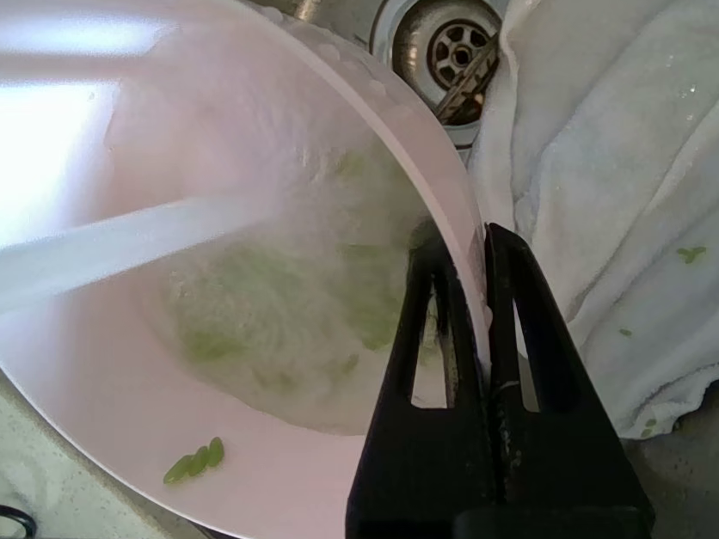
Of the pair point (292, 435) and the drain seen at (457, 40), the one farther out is the drain seen at (457, 40).
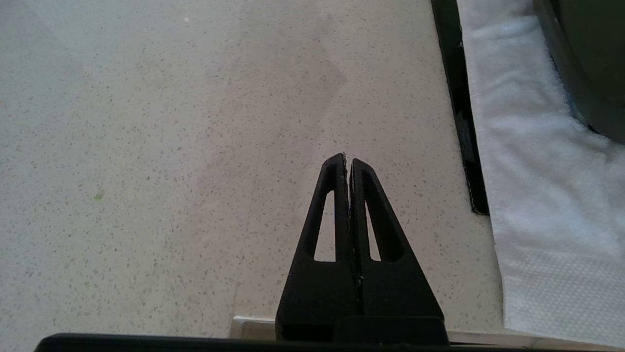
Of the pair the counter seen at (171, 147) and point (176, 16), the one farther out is point (176, 16).
